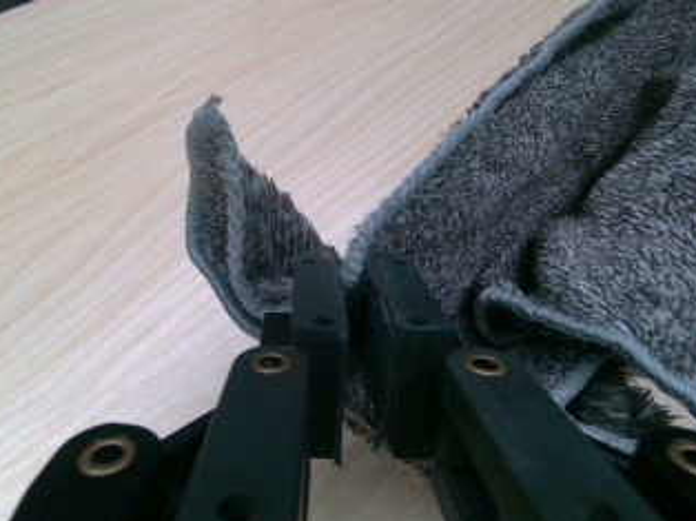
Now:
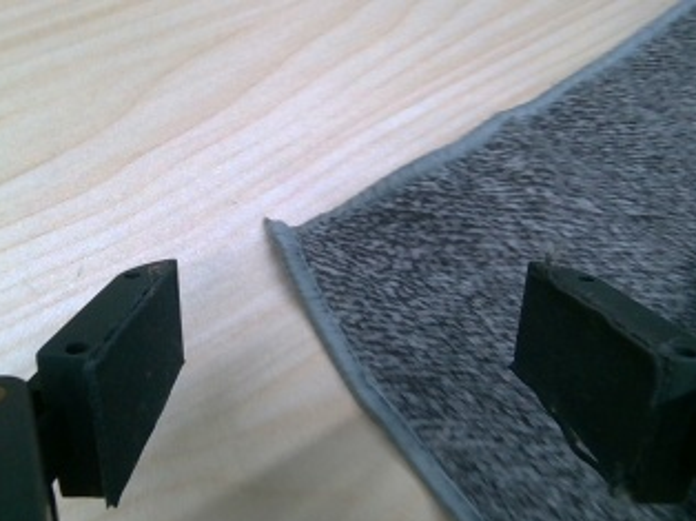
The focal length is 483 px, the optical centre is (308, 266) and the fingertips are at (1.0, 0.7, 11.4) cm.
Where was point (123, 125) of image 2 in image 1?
out of view
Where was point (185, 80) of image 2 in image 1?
[38, 267]
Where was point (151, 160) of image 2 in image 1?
[14, 329]
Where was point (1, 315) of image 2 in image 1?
out of view
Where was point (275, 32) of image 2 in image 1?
[102, 219]
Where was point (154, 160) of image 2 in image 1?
[16, 329]
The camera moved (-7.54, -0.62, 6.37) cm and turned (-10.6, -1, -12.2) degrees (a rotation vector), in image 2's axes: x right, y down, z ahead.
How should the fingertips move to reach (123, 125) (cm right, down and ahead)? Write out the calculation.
Match in image 1: out of view, so can't triangulate
Depth: about 14.7 cm
Right of the camera = (x - centre x) * depth / focal length = (123 - 308) * 14.7 / 483 = -5.6 cm
Down from the camera = (y - centre y) * depth / focal length = (125 - 266) * 14.7 / 483 = -4.3 cm
Offset = (right, down, depth) - fingertips = (-5.6, -4.3, 14.7) - (1.0, 0.7, 11.4) = (-6.6, -5.0, 3.3) cm
If I closed now, would that point be between the fingertips? no
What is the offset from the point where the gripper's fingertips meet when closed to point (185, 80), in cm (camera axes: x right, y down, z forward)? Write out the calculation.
Match in image 1: (38, 267)
Lens distortion: small
Corrected for the turn = (38, 267) rotated by (10.6, 1, 12.2) degrees = (57, 120)
Parallax in x = 57 - 185 = -128 px
Pixels from centre = 57 - 308 = -251 px
Depth = (focal length * move right - pixels from centre * move ahead) / parallax = (483 * (-7.54) - (-251) * 6.37) / (-128) = (-3641.82 - (-1598.87)) / (-128) = -2042.95 / (-128) = 16.0 cm
Right of the camera = (x - centre x) * depth / focal length = (185 - 308) * 16.0 / 483 = -4.1 cm
Down from the camera = (y - centre y) * depth / focal length = (80 - 266) * 16.0 / 483 = -6.2 cm
Offset = (right, down, depth) - fingertips = (-4.1, -6.2, 16.0) - (1.0, 0.7, 11.4) = (-5.1, -6.9, 4.6) cm
If I closed now, would that point be between the fingertips? no
